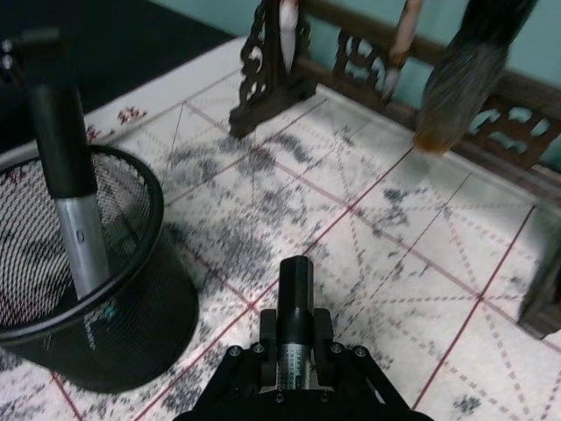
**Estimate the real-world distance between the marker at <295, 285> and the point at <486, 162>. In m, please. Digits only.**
0.141

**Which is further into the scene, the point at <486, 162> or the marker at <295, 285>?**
point at <486, 162>

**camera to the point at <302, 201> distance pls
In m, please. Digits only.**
0.260

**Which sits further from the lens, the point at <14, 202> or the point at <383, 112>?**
point at <383, 112>

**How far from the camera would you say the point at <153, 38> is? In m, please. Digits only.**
0.424

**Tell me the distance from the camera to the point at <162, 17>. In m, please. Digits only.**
0.461

